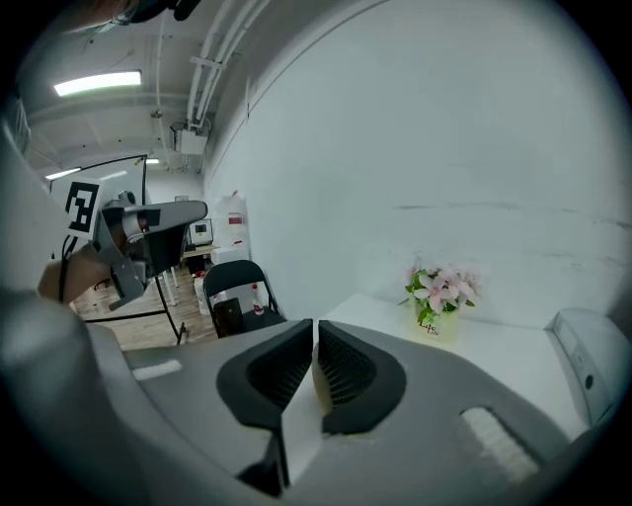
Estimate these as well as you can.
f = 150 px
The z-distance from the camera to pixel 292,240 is 784 millimeters.
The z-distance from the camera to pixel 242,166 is 1197 millimeters.
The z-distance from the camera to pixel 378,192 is 434 millimeters.
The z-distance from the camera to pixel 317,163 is 586 millimeters.
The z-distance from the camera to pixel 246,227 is 1247 millimeters.
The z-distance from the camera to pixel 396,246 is 423 millimeters.
